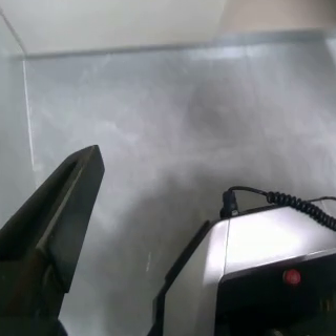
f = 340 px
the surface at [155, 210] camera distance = 77.4 cm
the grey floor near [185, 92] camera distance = 82.3 cm
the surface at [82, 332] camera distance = 73.9 cm
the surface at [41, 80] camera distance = 79.6 cm
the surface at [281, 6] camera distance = 74.4 cm
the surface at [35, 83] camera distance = 78.5 cm
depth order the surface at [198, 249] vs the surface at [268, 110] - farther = the surface at [268, 110]
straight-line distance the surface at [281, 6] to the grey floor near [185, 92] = 29.4 cm
